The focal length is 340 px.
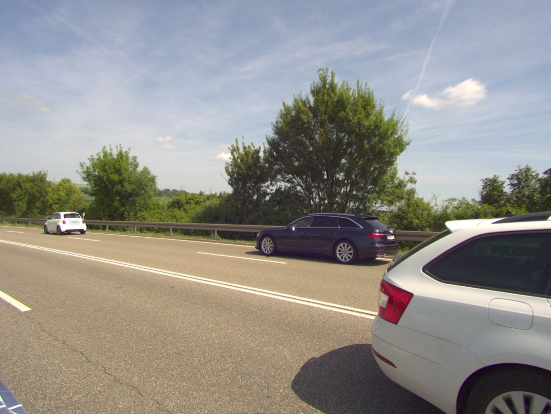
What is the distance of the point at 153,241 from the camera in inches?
737

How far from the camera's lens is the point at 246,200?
2097cm

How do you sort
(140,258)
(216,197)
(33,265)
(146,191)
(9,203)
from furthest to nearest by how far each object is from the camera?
1. (9,203)
2. (146,191)
3. (216,197)
4. (140,258)
5. (33,265)

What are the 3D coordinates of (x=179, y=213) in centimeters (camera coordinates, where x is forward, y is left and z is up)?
(2408, 680, -45)

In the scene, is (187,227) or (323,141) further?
(187,227)

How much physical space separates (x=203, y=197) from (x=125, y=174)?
9262 millimetres

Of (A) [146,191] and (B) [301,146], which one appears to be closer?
(B) [301,146]

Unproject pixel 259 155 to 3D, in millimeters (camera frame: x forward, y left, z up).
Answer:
(19570, 936, 2858)

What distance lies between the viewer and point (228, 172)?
2068 centimetres

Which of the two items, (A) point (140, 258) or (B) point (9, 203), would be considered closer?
(A) point (140, 258)

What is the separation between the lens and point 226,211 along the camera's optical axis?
853 inches

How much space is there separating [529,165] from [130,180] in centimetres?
2766

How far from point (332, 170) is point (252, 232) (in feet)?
15.5

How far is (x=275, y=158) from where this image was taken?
18.2 m

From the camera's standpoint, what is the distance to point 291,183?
62.6ft

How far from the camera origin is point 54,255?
475 inches

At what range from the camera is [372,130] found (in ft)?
50.2

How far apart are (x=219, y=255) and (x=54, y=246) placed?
8.73 metres

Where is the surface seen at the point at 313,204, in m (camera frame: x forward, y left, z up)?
(17.20, -1.91, 0.14)

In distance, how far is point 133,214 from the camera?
27052 millimetres

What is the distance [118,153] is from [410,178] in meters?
26.7

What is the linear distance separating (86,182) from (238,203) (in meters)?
17.7

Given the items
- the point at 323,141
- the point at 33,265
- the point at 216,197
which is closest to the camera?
the point at 33,265
